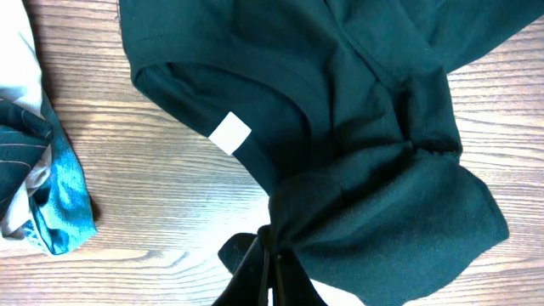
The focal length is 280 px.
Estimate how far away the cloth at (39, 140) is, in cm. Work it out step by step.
True size ≈ 19.6 cm
Edges: (30, 28), (50, 254)
Size in the image = √((50 - 30)² + (254 - 28)²) = 227 px
Depth = focal length × true size / size in the image = 280 × 19.6 / 227 = 24.2 cm
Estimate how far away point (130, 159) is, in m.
0.268
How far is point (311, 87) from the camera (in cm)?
24.2
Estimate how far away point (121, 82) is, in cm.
24.6
